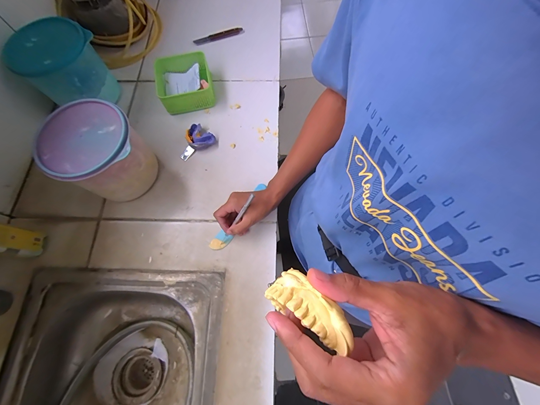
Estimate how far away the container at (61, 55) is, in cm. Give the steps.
Edges: (17, 29), (118, 101)
Real span ≈ 30.1 cm
Span in the image = √((118 - 17)² + (101 - 29)²) = 124 px
Focal length ≈ 240 px
Distance from the camera = focal length · real span / span in the image = 240 · 30.1 / 124 = 58.3 cm
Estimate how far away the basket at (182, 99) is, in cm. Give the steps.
Edges: (178, 54), (188, 112)
Real span ≈ 15.4 cm
Span in the image = √((188 - 178)² + (112 - 54)²) = 59 px
Distance from the camera = focal length · real span / span in the image = 240 · 15.4 / 59 = 62.6 cm
